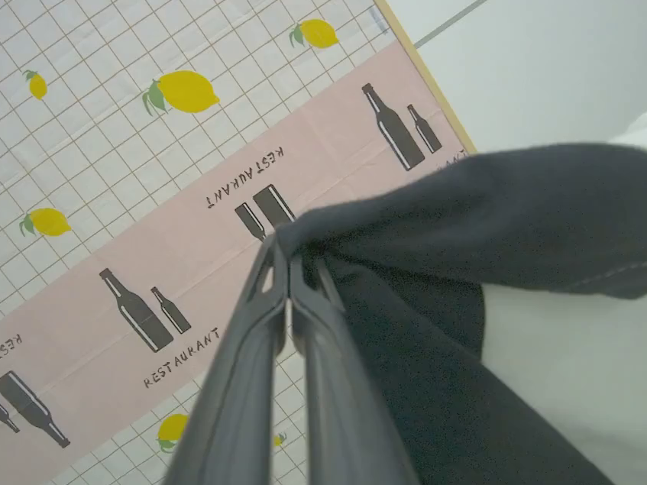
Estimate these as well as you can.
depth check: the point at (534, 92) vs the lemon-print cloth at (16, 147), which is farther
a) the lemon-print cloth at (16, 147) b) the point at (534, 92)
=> b) the point at (534, 92)
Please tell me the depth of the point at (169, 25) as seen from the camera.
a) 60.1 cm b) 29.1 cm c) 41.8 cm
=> a) 60.1 cm
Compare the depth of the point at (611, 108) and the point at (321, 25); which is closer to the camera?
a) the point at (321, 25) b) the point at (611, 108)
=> a) the point at (321, 25)
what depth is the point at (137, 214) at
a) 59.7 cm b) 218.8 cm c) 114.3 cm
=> a) 59.7 cm
